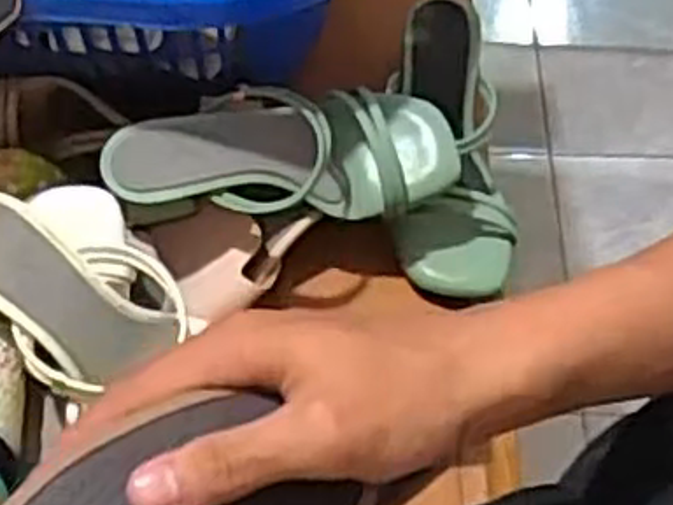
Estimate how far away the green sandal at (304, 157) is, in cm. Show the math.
Endpoints: (100, 155), (460, 155)
Physical size ~ 23.1 cm
Size in pixels = 460 - 100 = 360 px
Focal length ~ 1130 px
Depth = focal length * physical size / size in pixels = 1130 * 23.1 / 360 = 72.5 cm
